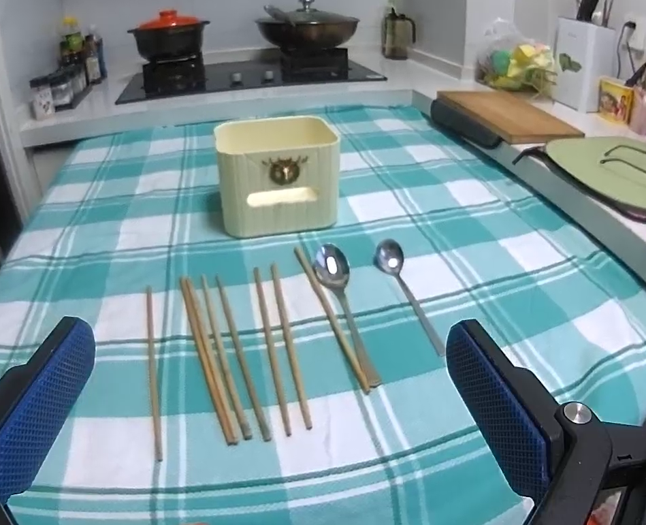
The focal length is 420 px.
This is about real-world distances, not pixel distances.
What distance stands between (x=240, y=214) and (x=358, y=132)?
464 mm

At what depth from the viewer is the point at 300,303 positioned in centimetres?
45.8

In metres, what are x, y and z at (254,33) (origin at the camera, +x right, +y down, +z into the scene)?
(-0.232, -0.815, 1.334)

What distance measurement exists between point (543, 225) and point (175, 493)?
591 millimetres

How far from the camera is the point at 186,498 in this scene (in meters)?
0.27

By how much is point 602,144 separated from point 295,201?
0.63 m

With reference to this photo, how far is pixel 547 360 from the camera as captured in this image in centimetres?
38.3

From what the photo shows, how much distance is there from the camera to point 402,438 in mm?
323

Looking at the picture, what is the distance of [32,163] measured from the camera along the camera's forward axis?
0.85m

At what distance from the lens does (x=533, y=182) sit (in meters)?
0.66

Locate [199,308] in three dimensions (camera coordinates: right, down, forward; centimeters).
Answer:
(-13.3, 5.2, 44.4)

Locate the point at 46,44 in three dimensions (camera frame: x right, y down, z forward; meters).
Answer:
(-0.816, -0.632, 0.928)

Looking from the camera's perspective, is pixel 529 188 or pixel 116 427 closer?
pixel 116 427

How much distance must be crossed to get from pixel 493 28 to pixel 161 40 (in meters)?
0.98

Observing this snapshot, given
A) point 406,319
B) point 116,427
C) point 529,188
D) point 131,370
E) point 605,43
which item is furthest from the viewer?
point 605,43

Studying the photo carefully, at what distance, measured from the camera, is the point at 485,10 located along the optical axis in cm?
101.7

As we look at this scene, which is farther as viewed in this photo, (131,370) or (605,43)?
(605,43)

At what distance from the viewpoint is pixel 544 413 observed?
7.6cm

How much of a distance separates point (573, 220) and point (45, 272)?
2.587 feet

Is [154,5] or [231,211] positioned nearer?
[231,211]

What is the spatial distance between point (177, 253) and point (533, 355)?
440 millimetres

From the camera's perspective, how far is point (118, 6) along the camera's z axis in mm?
1127

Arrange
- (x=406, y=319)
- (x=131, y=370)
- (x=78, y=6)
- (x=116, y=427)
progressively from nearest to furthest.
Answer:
1. (x=116, y=427)
2. (x=131, y=370)
3. (x=406, y=319)
4. (x=78, y=6)
